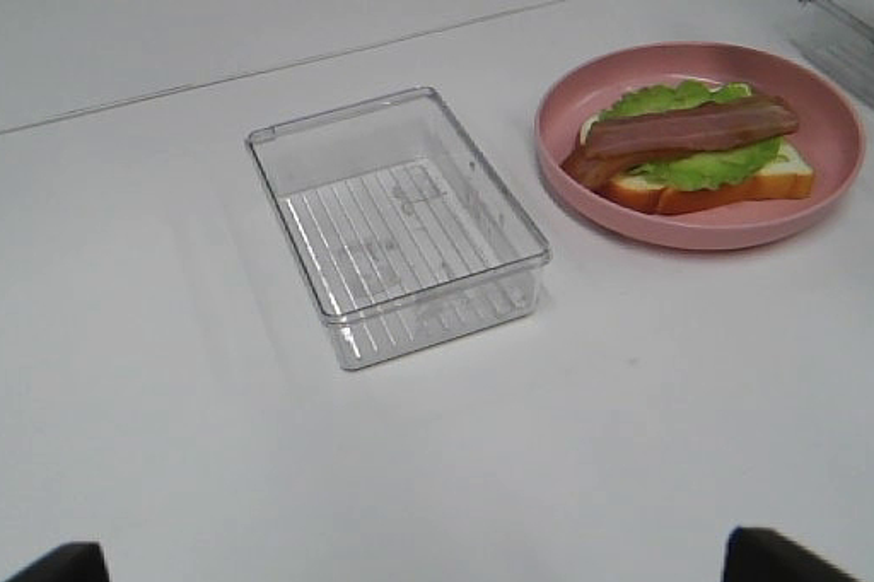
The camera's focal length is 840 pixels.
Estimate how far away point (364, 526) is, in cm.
40.9
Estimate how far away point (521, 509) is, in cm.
41.1
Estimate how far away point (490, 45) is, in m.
0.70
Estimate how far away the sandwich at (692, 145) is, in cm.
53.1
